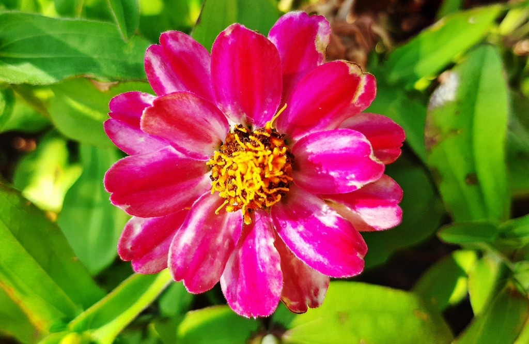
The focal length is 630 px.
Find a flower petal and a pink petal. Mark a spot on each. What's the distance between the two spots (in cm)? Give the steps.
Flower petal: pixel (254, 271), depth ≈ 10.8 cm
Pink petal: pixel (156, 183), depth ≈ 10.8 cm
Difference in the image plane ≈ 2.3 cm
Depth difference = 10.8 - 10.8 = 0.0 cm
Total distance = sqrt(difference in the image plane^2 + depth difference^2) = sqrt(2.3^2 + 0.0^2) = 2.3 cm
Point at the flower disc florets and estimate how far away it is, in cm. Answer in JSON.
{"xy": [251, 169], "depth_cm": 11.0}
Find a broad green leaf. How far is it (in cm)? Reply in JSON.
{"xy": [470, 137], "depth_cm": 14.0}
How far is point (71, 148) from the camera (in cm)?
17.7
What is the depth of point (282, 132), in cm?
11.4
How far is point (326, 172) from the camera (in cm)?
10.7
